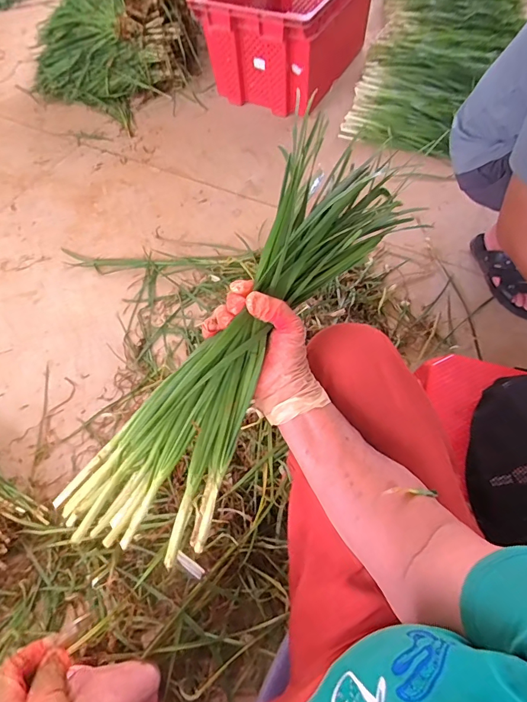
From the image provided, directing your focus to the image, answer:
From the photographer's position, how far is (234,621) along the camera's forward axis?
70.9 centimetres

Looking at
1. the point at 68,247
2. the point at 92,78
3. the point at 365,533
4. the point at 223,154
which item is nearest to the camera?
the point at 365,533

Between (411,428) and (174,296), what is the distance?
78.3 cm

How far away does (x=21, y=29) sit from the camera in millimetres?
1910

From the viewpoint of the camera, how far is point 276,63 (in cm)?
133.5

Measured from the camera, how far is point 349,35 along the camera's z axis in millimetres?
1605

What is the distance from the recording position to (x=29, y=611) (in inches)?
29.06

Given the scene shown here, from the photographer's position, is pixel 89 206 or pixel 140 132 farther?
pixel 140 132

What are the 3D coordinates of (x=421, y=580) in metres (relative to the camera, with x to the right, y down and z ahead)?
(0.125, 0.181, 0.328)

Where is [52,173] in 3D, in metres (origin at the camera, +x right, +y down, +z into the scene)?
(-0.686, -0.580, 1.357)

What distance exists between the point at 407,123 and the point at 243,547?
129.5cm

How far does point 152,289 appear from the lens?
3.572 feet

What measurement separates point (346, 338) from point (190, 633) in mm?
559

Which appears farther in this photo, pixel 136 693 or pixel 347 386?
pixel 136 693

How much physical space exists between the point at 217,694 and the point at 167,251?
982 mm

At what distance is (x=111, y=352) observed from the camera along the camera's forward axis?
1.00 m

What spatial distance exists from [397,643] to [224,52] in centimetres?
164.4

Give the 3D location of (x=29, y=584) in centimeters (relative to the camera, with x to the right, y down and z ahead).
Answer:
(-42.5, 42.4, 75.6)

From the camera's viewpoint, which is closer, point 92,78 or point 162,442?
point 162,442

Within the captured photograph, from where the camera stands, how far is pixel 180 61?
4.900 ft

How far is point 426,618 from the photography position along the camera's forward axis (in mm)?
320

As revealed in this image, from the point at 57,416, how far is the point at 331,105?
1.44m

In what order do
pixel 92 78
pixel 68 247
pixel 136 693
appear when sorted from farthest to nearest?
pixel 92 78
pixel 68 247
pixel 136 693
